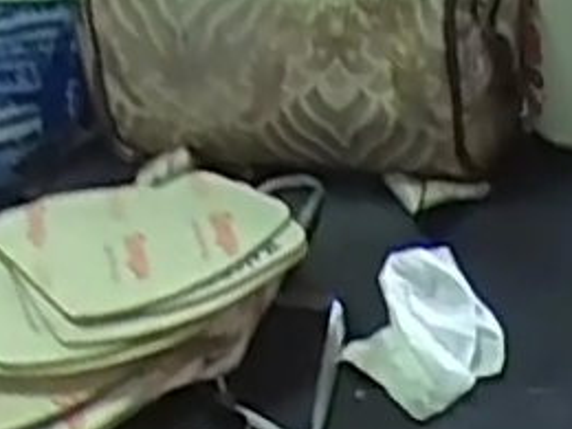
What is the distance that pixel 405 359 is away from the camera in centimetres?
55.1

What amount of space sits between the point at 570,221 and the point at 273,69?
0.571 feet

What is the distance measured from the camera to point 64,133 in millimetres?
763

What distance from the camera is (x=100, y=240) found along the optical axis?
598mm

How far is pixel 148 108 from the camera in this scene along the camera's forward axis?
27.85 inches

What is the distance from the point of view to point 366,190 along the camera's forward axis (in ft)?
2.198

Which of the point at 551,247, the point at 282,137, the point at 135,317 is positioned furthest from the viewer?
the point at 282,137

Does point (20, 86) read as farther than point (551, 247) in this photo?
Yes

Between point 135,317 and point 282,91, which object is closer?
point 135,317

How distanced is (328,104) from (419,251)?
104 millimetres

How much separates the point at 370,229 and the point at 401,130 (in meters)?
0.056

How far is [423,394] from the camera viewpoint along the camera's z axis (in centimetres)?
54.6

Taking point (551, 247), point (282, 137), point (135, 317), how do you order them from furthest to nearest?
point (282, 137)
point (551, 247)
point (135, 317)

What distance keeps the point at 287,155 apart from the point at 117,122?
10.6cm

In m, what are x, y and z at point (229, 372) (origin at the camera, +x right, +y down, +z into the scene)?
(-0.026, 0.074, 0.581)

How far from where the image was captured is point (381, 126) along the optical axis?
2.121ft

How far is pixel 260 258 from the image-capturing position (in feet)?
1.865

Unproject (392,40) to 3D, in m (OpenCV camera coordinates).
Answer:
(0.054, -0.088, 0.629)

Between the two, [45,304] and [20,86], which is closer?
[45,304]

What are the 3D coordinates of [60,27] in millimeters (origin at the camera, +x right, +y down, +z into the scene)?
(-133, -110, 735)

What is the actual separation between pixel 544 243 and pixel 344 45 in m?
0.143

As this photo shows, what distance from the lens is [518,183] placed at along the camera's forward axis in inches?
26.07

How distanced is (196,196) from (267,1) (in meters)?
0.119
